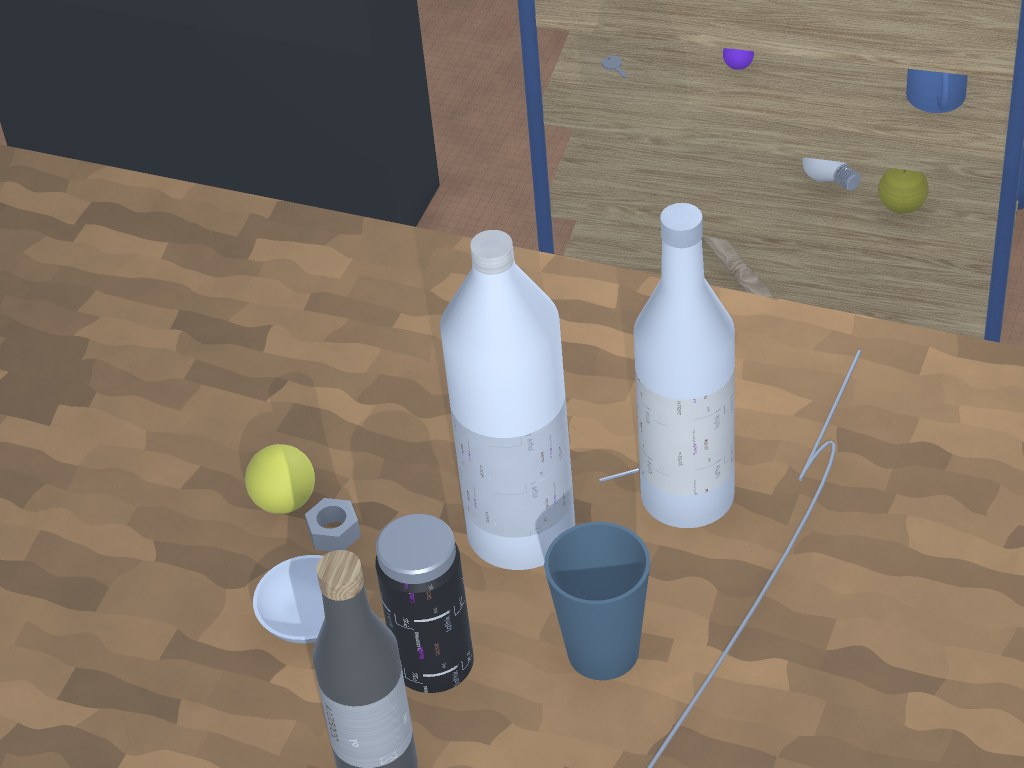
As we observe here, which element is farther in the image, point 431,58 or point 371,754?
point 431,58

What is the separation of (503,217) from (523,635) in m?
1.547

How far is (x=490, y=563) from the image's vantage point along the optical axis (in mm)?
1810

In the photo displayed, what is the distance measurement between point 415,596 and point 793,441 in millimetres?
402

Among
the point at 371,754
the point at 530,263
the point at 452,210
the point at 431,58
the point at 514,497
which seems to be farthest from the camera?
the point at 431,58

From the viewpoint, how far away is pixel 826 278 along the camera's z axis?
308.6cm

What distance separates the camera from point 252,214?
212.4 cm

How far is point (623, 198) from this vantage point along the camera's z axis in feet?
9.823

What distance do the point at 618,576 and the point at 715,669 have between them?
10.2 cm

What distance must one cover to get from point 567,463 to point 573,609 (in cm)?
14.8

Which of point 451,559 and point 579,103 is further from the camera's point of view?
point 579,103

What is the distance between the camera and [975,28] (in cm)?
269.1

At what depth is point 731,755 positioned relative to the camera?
166.8 cm

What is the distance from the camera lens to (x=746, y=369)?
194.0cm

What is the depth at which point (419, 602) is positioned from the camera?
5.380 feet

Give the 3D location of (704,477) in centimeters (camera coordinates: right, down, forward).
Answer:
(15.1, 7.3, 178.0)

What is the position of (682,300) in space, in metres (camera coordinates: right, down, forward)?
(0.125, -0.061, 1.668)
